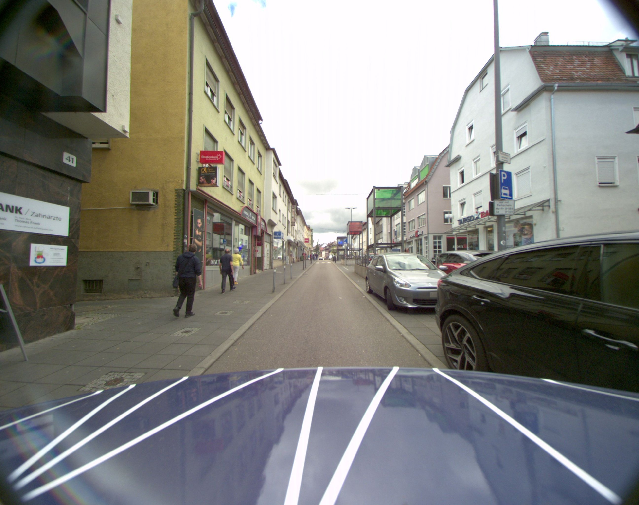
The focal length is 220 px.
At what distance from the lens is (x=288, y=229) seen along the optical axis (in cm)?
2906

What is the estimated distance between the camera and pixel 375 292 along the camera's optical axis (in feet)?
22.7

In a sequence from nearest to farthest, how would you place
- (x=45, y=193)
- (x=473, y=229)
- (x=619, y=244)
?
1. (x=45, y=193)
2. (x=619, y=244)
3. (x=473, y=229)

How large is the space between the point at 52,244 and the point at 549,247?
62.6 ft

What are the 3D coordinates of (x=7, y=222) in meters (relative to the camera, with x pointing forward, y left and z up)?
(3.31, 4.63, 0.48)

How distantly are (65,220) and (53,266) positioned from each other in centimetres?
84

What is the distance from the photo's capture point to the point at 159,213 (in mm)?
7283

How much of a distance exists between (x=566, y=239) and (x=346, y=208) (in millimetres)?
24385

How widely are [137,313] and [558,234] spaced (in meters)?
18.6

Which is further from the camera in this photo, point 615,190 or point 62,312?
point 615,190

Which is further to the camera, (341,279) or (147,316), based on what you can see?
(341,279)

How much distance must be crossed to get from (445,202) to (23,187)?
3042 cm

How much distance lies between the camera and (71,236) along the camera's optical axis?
4205 millimetres

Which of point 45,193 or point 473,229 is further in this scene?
point 473,229

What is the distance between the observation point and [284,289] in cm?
1034

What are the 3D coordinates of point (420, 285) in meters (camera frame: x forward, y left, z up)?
(5.30, -2.36, -0.73)

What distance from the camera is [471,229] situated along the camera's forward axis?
1880 cm

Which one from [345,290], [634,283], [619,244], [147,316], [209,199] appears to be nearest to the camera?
[634,283]

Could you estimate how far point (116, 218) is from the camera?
287 inches

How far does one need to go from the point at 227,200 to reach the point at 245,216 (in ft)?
5.38

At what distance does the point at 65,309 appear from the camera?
13.3 feet

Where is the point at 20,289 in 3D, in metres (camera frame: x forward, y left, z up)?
(3.47, 4.65, -0.53)

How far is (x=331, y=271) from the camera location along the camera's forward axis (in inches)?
747
